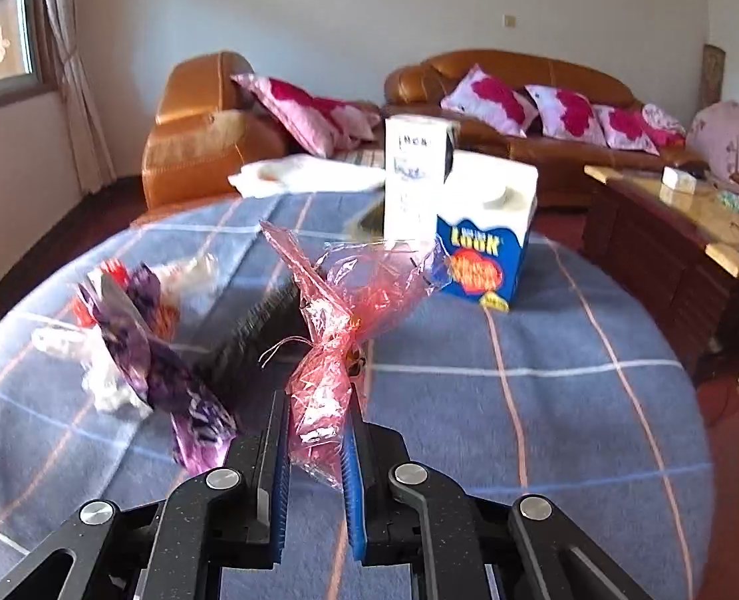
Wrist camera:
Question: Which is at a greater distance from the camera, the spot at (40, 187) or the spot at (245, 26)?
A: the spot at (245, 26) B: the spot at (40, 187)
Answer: A: the spot at (245, 26)

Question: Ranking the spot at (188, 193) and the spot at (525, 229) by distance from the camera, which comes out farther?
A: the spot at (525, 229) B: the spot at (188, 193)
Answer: B: the spot at (188, 193)

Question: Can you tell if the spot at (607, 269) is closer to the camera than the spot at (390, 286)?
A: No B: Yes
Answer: A: No

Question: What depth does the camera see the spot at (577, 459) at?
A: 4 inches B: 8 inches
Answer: B: 8 inches

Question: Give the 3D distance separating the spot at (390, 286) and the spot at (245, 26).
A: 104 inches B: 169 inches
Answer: A: 104 inches

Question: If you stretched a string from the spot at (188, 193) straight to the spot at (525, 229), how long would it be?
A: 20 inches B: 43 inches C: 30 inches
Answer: B: 43 inches

